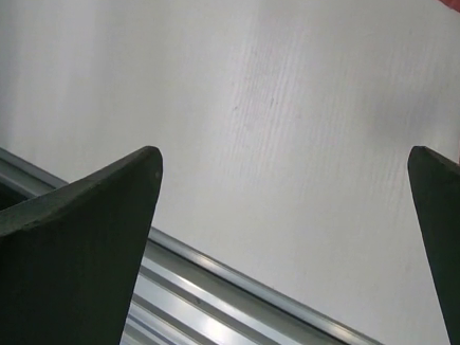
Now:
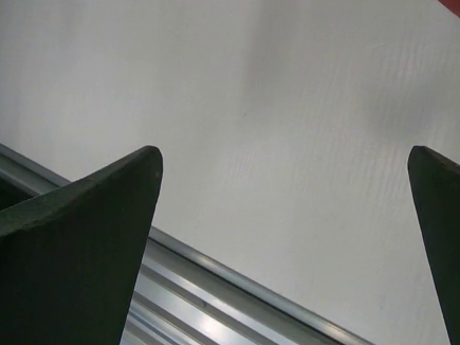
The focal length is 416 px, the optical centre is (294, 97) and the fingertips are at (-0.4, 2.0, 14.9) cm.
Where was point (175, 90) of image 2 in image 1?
[169, 90]
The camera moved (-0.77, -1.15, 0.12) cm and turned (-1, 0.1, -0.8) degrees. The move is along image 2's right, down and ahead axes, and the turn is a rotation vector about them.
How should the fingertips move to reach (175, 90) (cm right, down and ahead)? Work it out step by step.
Same point in image 1: (169, 90)
Lens distortion: small
Corrected for the turn = (169, 90) rotated by (1, -0.1, 0.8) degrees = (168, 81)
Disparity in y = 81 − 90 = -9 px, too small to triangulate
Depth ≈ 34.8 cm
Right of the camera = (x − centre x) × depth ÷ focal length = (175 − 294) × 34.8 ÷ 416 = -10.0 cm
Down from the camera = (y − centre y) × depth ÷ focal length = (90 − 97) × 34.8 ÷ 416 = -0.6 cm
Offset = (right, down, depth) − fingertips = (-10.0, -0.6, 34.8) − (-0.4, 2.0, 14.9) = (-9.6, -2.6, 19.9) cm
Between the fingers? no
